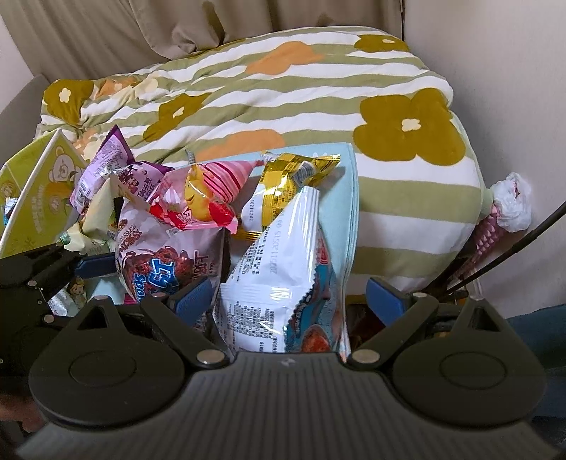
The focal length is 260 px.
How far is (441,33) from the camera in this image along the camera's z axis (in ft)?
2.180

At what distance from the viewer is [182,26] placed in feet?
3.181

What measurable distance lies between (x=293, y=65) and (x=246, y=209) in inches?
28.91

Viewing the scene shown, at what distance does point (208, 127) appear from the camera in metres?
0.667

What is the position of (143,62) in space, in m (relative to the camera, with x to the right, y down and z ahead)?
(-0.826, -0.908, 1.149)

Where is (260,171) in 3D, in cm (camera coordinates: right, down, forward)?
(-2.5, -4.5, 24.1)

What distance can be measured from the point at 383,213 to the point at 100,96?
1.292 meters

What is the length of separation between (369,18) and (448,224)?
3.744 feet

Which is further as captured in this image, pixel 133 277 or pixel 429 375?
pixel 133 277

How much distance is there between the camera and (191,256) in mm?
160

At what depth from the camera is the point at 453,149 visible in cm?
47.6

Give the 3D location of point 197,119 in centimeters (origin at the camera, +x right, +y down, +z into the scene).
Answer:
(-25.6, -28.7, 68.3)

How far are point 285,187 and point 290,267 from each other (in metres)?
0.116

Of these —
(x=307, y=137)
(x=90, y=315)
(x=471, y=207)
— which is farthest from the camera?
(x=307, y=137)

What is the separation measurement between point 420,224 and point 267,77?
0.630 m

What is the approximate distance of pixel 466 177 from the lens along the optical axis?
44.9cm

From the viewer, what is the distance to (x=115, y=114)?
2.905ft

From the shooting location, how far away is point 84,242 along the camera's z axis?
18.5 centimetres

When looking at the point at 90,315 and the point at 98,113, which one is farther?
the point at 98,113

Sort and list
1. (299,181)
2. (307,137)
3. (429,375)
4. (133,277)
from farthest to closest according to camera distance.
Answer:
1. (307,137)
2. (299,181)
3. (133,277)
4. (429,375)

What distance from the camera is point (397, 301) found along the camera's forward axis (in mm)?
98

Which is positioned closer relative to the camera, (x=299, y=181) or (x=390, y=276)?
(x=299, y=181)

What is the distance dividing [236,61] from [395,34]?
0.808 meters
